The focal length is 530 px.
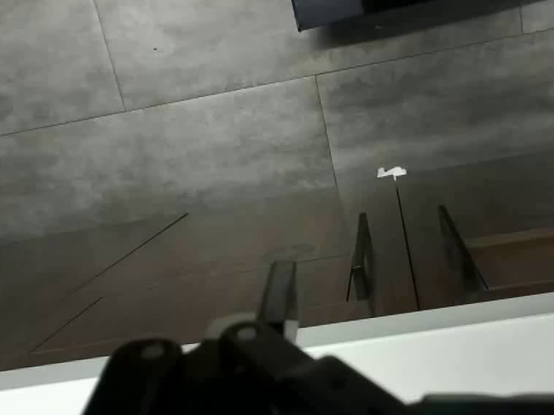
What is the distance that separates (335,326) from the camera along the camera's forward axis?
453 mm

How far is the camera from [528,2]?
113.8cm

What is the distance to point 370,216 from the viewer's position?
892mm

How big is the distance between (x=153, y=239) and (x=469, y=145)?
747 mm

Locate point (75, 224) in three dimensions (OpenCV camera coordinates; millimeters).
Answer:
(-533, 46, 1500)

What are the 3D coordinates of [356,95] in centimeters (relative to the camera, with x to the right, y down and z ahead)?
(19.2, -26.9, 126.4)

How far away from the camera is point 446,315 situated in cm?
42.5

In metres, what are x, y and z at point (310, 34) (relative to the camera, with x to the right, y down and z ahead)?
(0.080, -0.408, 1.256)

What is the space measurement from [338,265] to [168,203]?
85.9cm

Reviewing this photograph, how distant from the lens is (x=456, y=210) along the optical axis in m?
0.815

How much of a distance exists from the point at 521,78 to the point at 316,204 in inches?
22.28

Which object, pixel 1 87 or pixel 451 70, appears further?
pixel 1 87

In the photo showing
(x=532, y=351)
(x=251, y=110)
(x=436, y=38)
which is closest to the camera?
(x=532, y=351)

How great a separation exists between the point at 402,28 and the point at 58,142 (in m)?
0.917

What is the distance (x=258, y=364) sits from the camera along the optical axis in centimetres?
10.7

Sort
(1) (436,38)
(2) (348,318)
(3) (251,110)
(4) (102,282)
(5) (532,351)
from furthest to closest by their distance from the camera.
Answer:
(3) (251,110) → (1) (436,38) → (4) (102,282) → (2) (348,318) → (5) (532,351)

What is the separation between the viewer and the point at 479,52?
118.3 centimetres

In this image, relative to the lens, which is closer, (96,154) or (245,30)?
(245,30)

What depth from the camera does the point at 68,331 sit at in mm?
645

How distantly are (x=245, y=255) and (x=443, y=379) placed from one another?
0.442 m

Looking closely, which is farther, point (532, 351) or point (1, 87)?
point (1, 87)

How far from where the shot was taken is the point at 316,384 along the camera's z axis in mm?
91

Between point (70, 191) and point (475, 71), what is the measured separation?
42.32 inches
